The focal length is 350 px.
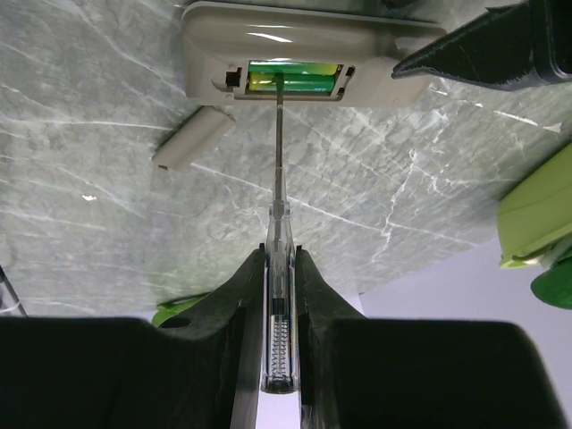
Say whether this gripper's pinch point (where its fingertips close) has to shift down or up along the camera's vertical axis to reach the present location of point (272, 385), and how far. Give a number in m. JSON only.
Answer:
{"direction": "down", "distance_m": 0.035}

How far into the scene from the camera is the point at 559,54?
8.7 cm

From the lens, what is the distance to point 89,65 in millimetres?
162

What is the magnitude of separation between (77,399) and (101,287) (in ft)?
1.617

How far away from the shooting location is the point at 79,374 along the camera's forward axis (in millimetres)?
32

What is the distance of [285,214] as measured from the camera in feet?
0.469

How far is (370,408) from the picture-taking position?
3.0 cm

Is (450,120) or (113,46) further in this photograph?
(450,120)

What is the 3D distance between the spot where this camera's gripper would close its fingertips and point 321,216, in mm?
236

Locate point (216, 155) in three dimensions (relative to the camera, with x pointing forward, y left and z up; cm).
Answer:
(24.5, 5.3, 4.0)

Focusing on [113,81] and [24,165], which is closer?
[113,81]

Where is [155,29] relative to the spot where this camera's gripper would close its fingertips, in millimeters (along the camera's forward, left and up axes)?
(3, 54, 99)

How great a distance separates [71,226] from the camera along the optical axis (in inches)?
11.69

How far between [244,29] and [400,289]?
2.585 feet

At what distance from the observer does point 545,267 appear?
361mm

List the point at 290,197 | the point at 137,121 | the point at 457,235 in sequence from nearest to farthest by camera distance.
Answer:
the point at 137,121 → the point at 290,197 → the point at 457,235

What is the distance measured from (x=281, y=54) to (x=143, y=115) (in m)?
0.093

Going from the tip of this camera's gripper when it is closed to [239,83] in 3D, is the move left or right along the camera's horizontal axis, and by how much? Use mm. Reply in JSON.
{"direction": "left", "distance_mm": 20}

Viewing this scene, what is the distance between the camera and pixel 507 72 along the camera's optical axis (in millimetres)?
98

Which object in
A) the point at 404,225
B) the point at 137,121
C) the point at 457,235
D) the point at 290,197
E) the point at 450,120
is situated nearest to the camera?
the point at 137,121

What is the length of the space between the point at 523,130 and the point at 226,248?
12.53 inches

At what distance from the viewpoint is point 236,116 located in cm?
21.3

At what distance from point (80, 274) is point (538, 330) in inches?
26.97

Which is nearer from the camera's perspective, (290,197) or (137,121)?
(137,121)

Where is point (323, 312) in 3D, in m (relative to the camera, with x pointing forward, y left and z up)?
(0.081, -0.007, -0.023)

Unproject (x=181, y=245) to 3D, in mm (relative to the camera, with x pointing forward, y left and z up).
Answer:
(380, 120, -35)

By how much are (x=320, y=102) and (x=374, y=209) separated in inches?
9.08
